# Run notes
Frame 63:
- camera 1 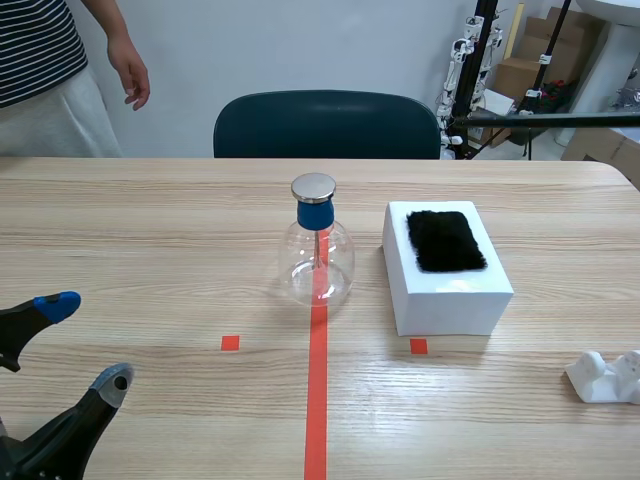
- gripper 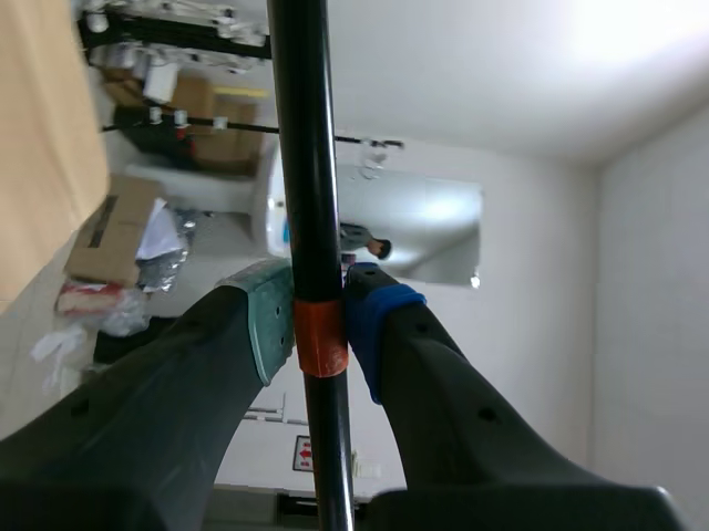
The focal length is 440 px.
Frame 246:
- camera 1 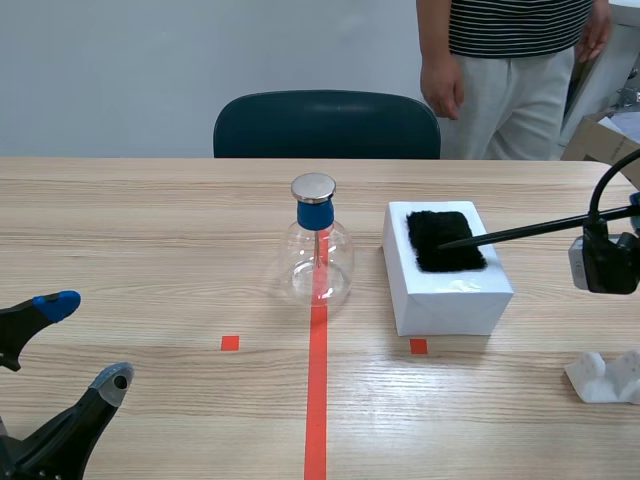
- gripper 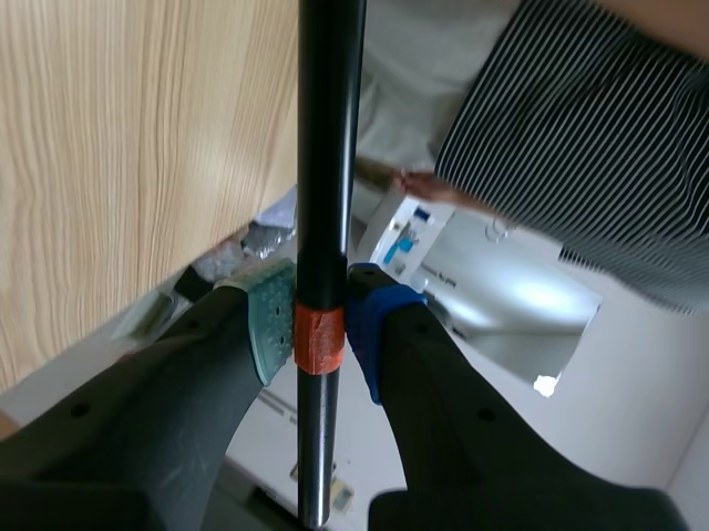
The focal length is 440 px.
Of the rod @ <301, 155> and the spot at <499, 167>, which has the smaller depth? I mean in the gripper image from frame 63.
the rod @ <301, 155>
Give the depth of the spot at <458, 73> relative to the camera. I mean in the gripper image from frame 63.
approximately 1.84 metres
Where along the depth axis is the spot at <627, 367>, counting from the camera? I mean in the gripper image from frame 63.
approximately 2.11 metres
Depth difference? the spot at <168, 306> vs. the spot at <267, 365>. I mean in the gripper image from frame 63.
approximately 2.12 metres
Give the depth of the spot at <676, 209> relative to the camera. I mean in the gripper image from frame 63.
approximately 1.96 metres
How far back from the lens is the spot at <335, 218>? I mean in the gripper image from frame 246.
approximately 0.09 metres
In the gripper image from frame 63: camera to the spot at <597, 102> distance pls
approximately 1.93 metres
